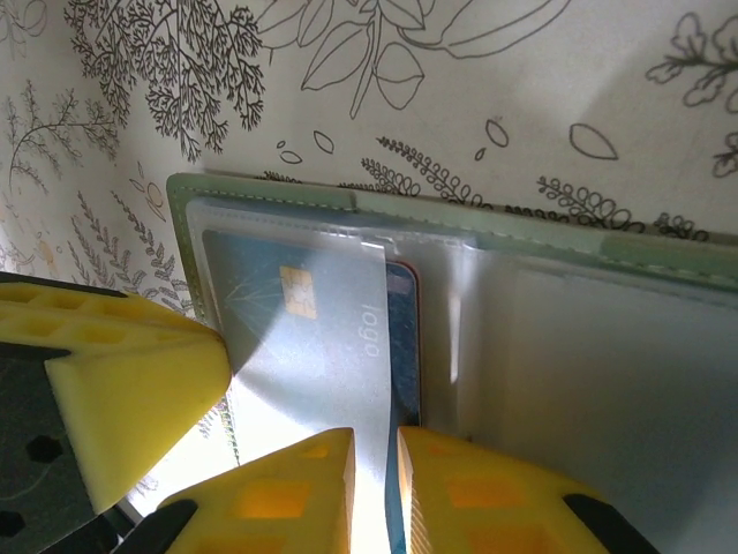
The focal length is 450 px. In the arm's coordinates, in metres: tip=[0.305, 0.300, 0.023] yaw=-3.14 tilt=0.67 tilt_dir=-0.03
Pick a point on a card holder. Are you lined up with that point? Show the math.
Card holder: at (288, 191)
Spot straight below the gripper: (389, 437)
Offset right in the image ≈ -0.028 m
Offset up in the image ≈ 0.049 m
Image right, in the arm's axes = (cos(yaw), sin(yaw)) = (cos(-3.14), sin(-3.14)) = (-1.000, -0.002)
Image up, in the arm's axes = (-sin(yaw), cos(yaw)) = (0.002, -1.000)
Move = offset right × image right + offset up × image up = -0.028 × (-1.000, -0.002) + 0.049 × (0.002, -1.000) = (0.028, -0.049) m
Target = tip + move = (0.305, 0.300) + (0.028, -0.049) = (0.333, 0.251) m
Distance to move = √(0.028² + (-0.049)²) = 0.056 m
Lined up (within 0.02 m)? 0.056 ≥ 0.02, so no
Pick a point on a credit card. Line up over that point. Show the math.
Credit card: at (316, 335)
Spot straight below the gripper: (389, 437)
Offset right in the image ≈ -0.018 m
Offset up in the image ≈ 0.020 m
Image right, in the arm's axes = (cos(yaw), sin(yaw)) = (cos(-3.14), sin(-3.14)) = (-1.000, -0.002)
Image up, in the arm's axes = (-sin(yaw), cos(yaw)) = (0.002, -1.000)
Move = offset right × image right + offset up × image up = -0.018 × (-1.000, -0.002) + 0.020 × (0.002, -1.000) = (0.018, -0.020) m
Target = tip + move = (0.305, 0.300) + (0.018, -0.020) = (0.323, 0.280) m
Distance to move = √(0.018² + (-0.020)²) = 0.027 m
Already lined up (within 0.02 m)? 0.027 ≥ 0.02, so no
